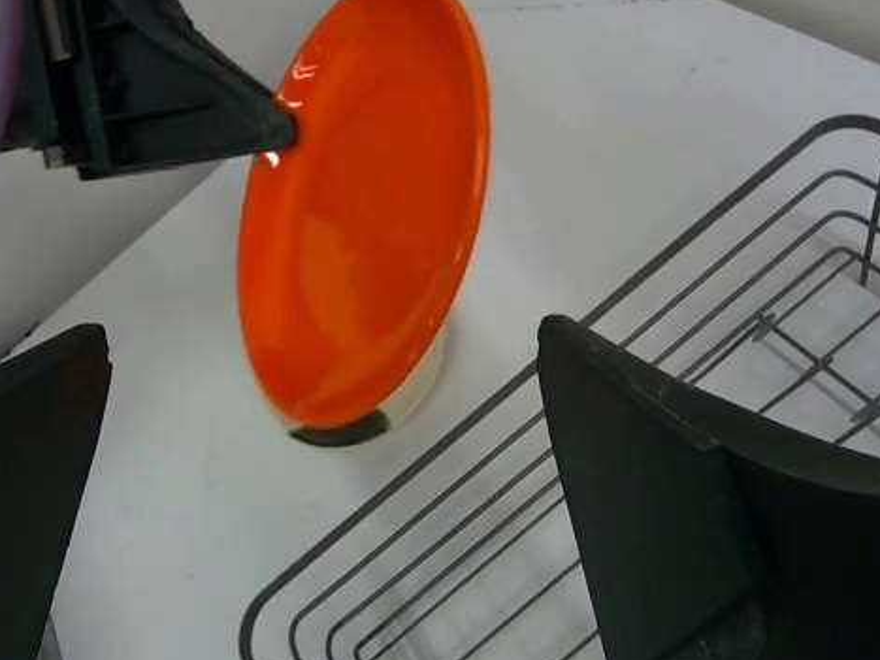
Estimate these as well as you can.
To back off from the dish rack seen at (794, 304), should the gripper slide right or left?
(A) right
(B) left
B
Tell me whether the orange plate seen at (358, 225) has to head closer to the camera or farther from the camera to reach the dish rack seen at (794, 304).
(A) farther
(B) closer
A
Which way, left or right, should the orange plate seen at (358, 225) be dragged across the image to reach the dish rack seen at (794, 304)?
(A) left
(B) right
B
